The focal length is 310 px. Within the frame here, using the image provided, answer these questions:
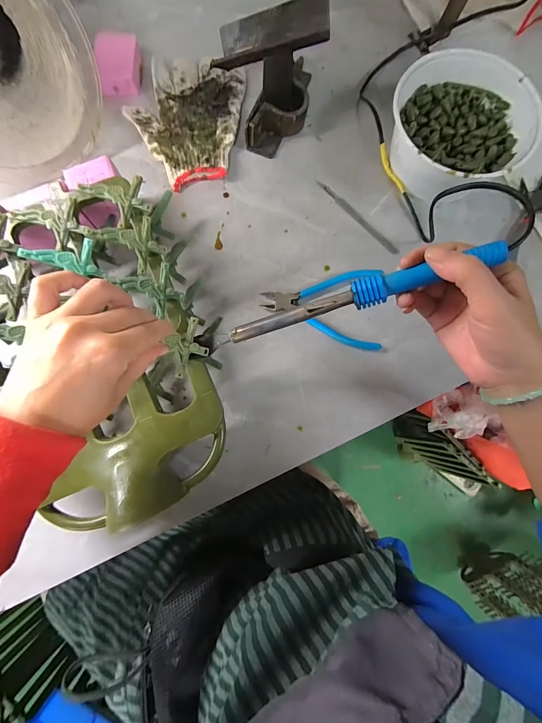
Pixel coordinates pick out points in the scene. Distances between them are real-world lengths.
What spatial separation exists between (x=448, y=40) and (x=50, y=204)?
59.4 cm

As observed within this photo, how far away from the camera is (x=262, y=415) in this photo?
364mm

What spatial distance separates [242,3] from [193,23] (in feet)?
0.265

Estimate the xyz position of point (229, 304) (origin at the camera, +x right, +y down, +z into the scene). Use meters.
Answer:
(-0.051, -0.071, 0.386)

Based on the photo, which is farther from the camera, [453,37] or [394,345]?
[453,37]

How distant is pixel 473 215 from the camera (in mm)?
417

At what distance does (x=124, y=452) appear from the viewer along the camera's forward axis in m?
0.295

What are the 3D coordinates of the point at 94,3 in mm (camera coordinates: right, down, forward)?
(-259, -526, 457)

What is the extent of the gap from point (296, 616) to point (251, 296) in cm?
34.3

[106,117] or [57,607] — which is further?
[57,607]

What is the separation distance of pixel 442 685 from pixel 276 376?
0.889 feet

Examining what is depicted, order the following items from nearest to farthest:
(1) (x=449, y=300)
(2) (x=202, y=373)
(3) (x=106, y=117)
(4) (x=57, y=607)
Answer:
1. (1) (x=449, y=300)
2. (2) (x=202, y=373)
3. (3) (x=106, y=117)
4. (4) (x=57, y=607)

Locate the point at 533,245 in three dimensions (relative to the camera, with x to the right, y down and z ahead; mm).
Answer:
(339, -150, 401)

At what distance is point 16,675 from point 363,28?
1417 millimetres

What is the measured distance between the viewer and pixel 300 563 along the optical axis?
374 mm

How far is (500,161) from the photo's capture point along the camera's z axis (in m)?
0.378

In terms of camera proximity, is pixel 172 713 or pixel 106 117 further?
pixel 106 117

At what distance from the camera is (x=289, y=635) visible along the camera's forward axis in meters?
0.299

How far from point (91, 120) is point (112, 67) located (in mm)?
114

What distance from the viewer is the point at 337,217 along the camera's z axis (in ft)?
1.337

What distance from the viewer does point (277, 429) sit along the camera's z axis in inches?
14.24

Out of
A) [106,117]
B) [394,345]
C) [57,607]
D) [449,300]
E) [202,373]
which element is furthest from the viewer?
[57,607]

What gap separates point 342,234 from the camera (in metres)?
0.405
